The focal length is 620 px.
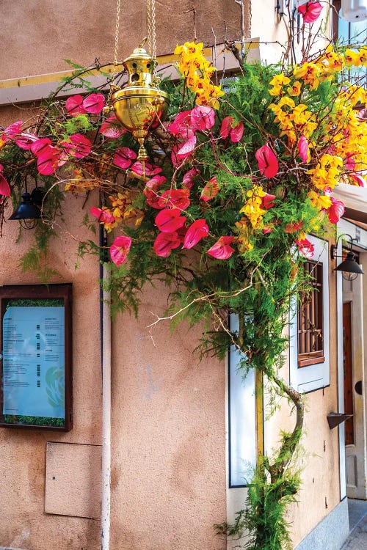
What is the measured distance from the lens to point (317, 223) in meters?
3.97

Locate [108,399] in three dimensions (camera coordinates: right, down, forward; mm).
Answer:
(-562, 938, 4660)

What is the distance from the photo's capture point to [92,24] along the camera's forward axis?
5.13 meters

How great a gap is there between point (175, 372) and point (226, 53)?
2378mm

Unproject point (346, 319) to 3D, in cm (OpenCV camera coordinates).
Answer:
(225, 61, 854)

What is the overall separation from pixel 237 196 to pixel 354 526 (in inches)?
203

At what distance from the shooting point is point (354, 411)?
8508mm

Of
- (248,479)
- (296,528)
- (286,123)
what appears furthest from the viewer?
(296,528)

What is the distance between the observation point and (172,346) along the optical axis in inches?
182

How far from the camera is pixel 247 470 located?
4422mm

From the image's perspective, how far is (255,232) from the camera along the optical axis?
147 inches

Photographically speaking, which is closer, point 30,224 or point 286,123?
point 286,123

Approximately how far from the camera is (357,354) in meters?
8.48

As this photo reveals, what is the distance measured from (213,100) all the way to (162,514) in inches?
116

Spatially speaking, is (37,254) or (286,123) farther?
(37,254)

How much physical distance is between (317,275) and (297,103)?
2848mm

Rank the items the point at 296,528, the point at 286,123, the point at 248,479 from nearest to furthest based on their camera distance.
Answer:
the point at 286,123 < the point at 248,479 < the point at 296,528

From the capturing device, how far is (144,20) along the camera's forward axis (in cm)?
497

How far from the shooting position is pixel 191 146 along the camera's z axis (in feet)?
12.1

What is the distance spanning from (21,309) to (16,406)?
0.79 meters

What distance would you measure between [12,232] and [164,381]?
6.01ft

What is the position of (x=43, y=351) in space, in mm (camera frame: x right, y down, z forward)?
(-1126, 618, 4977)

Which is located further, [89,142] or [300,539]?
[300,539]
